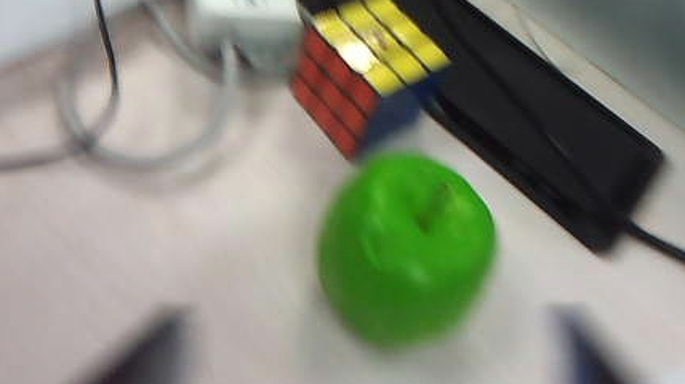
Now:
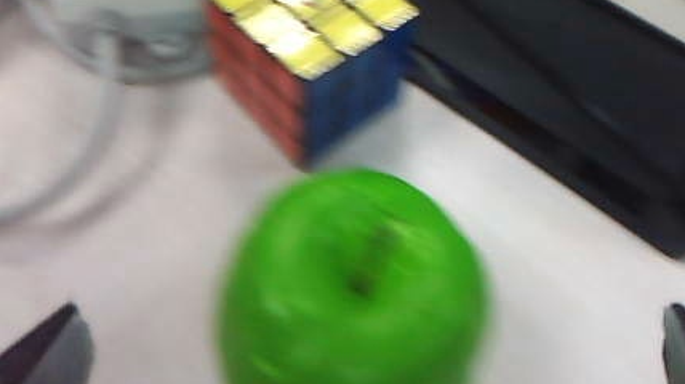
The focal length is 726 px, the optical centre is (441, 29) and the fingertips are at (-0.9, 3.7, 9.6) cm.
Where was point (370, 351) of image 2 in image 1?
[430, 259]
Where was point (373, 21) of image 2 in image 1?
[424, 64]
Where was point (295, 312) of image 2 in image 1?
[387, 227]
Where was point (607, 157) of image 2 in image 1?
[558, 178]
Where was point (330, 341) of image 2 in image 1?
[406, 249]
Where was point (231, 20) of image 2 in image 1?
[330, 47]
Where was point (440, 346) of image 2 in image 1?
[469, 265]
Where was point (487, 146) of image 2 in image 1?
[475, 162]
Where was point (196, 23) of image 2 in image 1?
[285, 48]
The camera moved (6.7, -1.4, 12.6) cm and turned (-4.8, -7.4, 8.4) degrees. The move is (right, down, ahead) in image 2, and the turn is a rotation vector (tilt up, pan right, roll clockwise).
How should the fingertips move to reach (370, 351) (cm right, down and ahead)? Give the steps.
Match in image 1: (430, 259)
Lens distortion: small
Without the rotation = (430, 259) rotated by (4.8, 7.4, -8.4) degrees = (552, 188)
Shift in x = 552 - 370 = 182 px
Pixels from centre = 552 - 441 = 111 px
Depth = (focal length × move right - pixels from centre × move ahead) / shift = (726 × 6.7 - 111 × 12.6) / 182 = (4864.2 - 1398.6) / 182 = 3465.6 / 182 = 19.0 cm
Right of the camera = (x - centre x) × depth / focal length = (370 - 441) × 19.0 / 726 = -1.9 cm
Down from the camera = (y - centre y) × depth / focal length = (351 - 29) × 19.0 / 726 = 8.4 cm
Offset = (right, down, depth) - fingertips = (-1.9, 8.4, 19.0) - (-0.9, 3.7, 9.6) = (-1.0, 4.7, 9.4) cm
Between the fingers? no
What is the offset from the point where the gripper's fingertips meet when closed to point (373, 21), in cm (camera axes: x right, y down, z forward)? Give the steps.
Match in image 1: (424, 64)
Lens distortion: small
Without the rotation = (424, 64) rotated by (4.8, 7.4, -8.4) degrees = (519, -1)
Shift in x = 519 - 373 = 146 px
Pixels from centre = 519 - 441 = 78 px
Depth = (focal length × move right - pixels from centre × move ahead) / shift = (726 × 6.7 - 78 × 12.6) / 146 = (4864.2 - 982.8) / 146 = 3881.4 / 146 = 26.6 cm
Right of the camera = (x - centre x) × depth / focal length = (373 - 441) × 26.6 / 726 = -2.5 cm
Down from the camera = (y - centre y) × depth / focal length = (21 - 29) × 26.6 / 726 = -0.3 cm
Offset = (right, down, depth) - fingertips = (-2.5, -0.3, 26.6) - (-0.9, 3.7, 9.6) = (-1.6, -4.0, 17.0) cm
Between the fingers? no
